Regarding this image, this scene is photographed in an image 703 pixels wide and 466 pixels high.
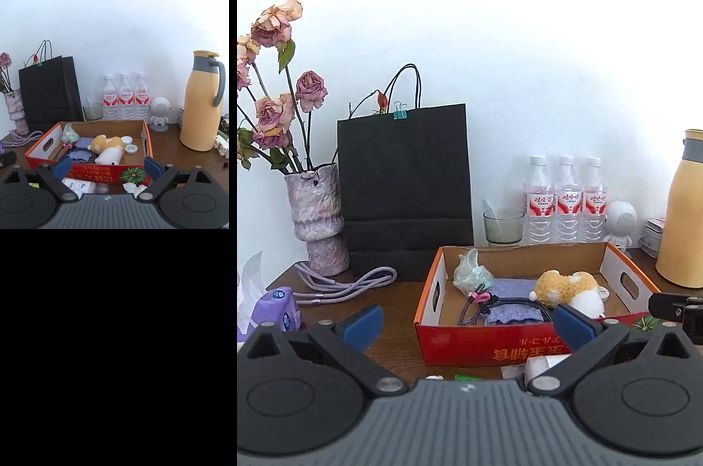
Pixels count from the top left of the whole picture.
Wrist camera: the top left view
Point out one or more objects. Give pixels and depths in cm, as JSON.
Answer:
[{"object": "white robot speaker", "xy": [159, 112], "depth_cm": 48.8}, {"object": "white tissue pack", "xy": [79, 187], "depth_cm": 22.7}, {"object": "open red-and-orange cardboard box", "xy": [90, 173], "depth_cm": 26.5}, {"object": "plush dog", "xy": [107, 148], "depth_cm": 34.2}, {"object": "yellow jug", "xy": [203, 104], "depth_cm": 31.5}, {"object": "green bag", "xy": [70, 135], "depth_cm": 43.1}]

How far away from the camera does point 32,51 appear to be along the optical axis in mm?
507

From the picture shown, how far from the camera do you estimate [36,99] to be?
0.477 m

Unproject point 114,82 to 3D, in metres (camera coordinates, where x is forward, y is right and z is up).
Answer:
(0.529, 0.003, 0.130)

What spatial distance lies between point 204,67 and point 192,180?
36.4 cm

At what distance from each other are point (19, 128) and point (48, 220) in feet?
2.276

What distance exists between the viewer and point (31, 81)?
0.456 meters

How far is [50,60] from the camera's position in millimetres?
421

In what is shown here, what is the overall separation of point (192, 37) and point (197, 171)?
590 millimetres

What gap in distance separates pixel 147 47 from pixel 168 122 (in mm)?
342

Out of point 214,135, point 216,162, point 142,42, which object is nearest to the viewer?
point 216,162

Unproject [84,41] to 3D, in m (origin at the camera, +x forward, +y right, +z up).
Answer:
(0.483, -0.119, 0.313)

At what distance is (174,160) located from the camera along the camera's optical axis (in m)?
0.334

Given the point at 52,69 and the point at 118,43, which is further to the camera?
the point at 118,43

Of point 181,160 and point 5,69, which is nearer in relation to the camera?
point 181,160

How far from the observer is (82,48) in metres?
0.496

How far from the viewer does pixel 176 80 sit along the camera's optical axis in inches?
19.82

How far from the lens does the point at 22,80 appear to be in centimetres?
45.7
